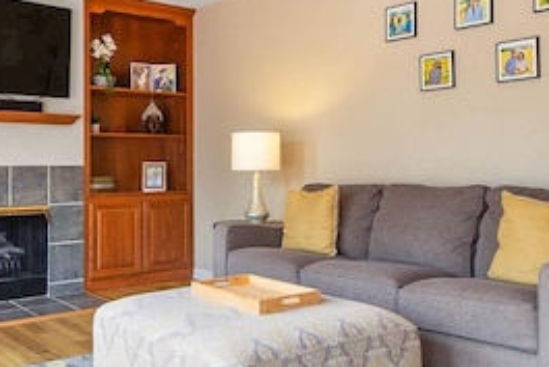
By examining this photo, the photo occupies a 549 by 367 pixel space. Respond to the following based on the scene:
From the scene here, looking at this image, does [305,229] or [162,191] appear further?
[162,191]

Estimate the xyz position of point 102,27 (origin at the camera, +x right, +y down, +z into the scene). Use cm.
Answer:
(-152, -137, 517)

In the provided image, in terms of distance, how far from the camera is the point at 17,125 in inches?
172

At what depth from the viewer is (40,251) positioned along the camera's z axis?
452 centimetres

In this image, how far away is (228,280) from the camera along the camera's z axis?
2708 millimetres

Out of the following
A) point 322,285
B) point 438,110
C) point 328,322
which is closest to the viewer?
point 328,322

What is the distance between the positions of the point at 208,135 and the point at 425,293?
3068mm

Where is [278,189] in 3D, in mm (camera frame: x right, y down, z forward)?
(8, 51, 4819)

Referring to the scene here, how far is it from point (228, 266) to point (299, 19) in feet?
6.46

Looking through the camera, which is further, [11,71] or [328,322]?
[11,71]

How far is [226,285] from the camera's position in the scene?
2611mm

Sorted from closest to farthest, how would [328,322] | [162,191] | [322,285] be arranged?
[328,322] < [322,285] < [162,191]

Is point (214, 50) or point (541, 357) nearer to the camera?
point (541, 357)

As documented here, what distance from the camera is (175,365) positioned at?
1.93m

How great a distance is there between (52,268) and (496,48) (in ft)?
11.0

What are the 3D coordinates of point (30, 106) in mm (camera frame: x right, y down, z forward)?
(-1845, -577, 4340)

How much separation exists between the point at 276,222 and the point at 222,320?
2.13 meters

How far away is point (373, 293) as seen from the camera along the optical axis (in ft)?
9.74

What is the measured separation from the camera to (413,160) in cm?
395

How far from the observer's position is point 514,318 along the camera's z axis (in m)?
2.46

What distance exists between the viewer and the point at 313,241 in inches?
149

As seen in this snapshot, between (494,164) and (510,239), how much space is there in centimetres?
74

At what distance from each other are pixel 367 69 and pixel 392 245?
1.28m
